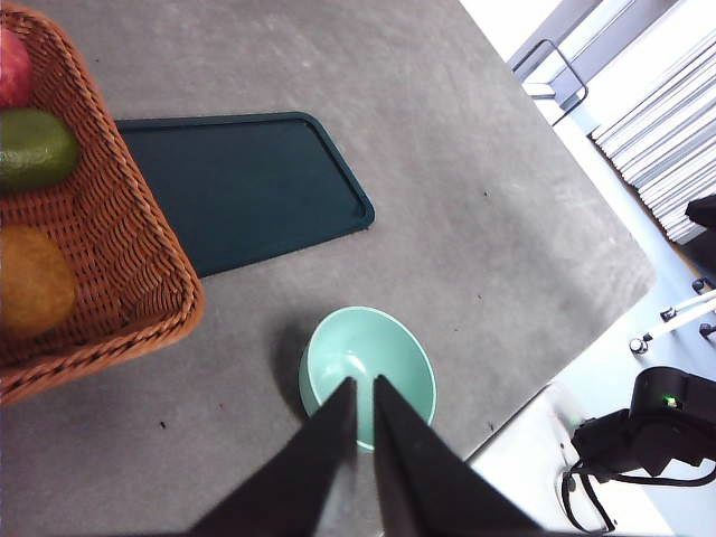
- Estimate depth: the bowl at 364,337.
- Estimated at 45.5cm.
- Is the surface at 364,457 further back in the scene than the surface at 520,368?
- no
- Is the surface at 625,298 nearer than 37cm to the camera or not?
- no
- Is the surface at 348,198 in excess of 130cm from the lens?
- no
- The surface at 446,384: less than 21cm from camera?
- no
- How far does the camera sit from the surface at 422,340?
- Looks like 53.0cm.
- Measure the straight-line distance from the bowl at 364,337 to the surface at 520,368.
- Best guess: 23.3cm.
